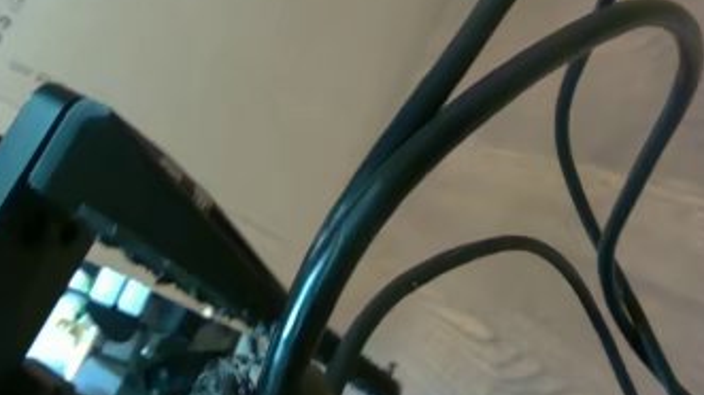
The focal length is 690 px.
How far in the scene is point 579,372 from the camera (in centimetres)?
51.7

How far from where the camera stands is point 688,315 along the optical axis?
0.461 m

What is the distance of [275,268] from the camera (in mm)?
1033

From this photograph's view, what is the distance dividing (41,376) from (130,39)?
83.9cm

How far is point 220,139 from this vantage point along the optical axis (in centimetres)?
98.3

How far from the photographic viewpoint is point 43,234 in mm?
134

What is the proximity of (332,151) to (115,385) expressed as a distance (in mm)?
2933

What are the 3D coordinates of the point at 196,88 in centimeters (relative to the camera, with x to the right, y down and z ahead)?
(-22.2, -15.6, 96.0)

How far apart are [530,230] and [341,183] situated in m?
0.463

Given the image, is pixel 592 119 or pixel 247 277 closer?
pixel 247 277

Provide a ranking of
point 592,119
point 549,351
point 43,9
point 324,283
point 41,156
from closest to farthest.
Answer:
point 324,283 → point 41,156 → point 549,351 → point 592,119 → point 43,9

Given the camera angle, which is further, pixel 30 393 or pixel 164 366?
pixel 164 366

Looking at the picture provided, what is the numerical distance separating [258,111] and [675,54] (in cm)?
58.2

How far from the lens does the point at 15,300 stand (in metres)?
0.136

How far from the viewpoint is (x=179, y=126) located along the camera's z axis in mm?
961

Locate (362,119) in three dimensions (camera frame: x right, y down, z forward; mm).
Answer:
(14, -119, 1052)

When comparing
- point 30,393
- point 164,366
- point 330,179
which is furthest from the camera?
point 164,366

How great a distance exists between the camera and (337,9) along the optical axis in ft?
3.308

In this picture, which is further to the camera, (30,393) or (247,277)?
(30,393)

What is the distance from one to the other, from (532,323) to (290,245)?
52.0 cm

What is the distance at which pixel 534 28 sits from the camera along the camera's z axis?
2.554 ft

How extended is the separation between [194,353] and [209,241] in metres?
3.595

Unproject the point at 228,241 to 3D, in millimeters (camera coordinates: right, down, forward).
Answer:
(-23, 8, 129)
